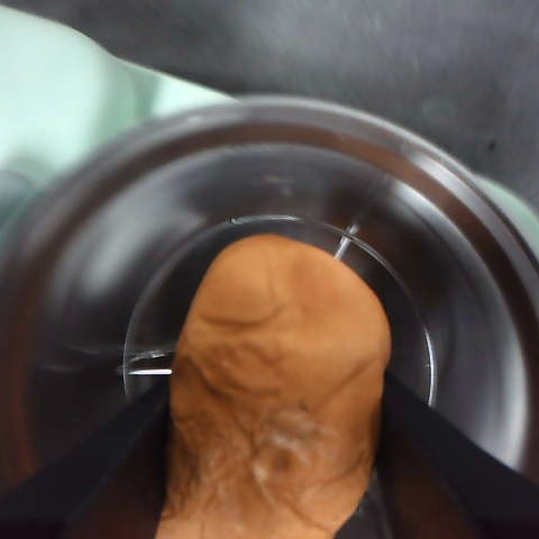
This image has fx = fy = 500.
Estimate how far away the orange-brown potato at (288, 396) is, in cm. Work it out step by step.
Physical size: about 4.0 cm
Opposite edges: (171, 380), (379, 409)
Apparent size = sqrt((379 - 171)^2 + (409 - 380)^2) = 210 px
Depth = focal length * physical size / apparent size = 500 * 4.0 / 210 = 9.5 cm
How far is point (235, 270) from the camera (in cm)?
10.4
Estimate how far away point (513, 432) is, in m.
0.130
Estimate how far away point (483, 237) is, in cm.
12.3
